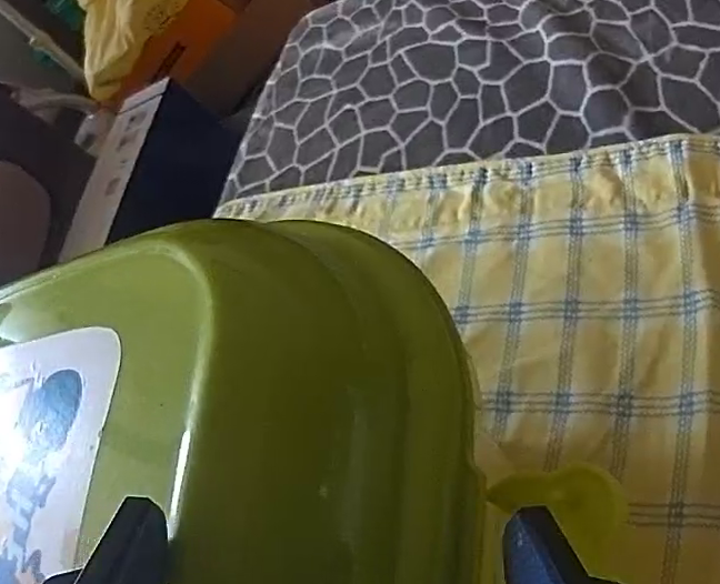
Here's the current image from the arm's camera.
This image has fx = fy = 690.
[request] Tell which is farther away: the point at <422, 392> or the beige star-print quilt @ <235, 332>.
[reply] I don't see any beige star-print quilt in this image.
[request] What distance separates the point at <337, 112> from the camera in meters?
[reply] roughly 0.486 m
